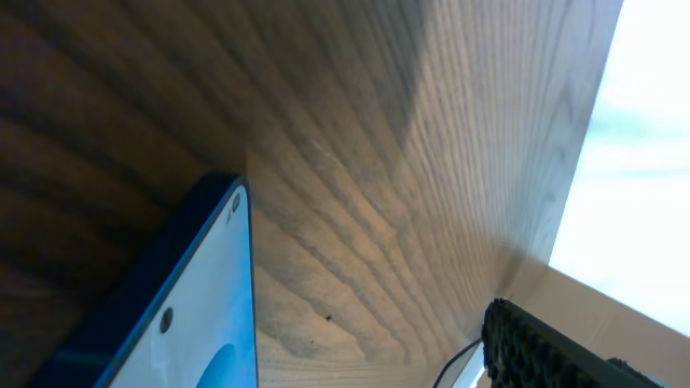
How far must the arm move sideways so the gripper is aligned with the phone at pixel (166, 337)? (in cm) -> 2.9 centimetres to the left
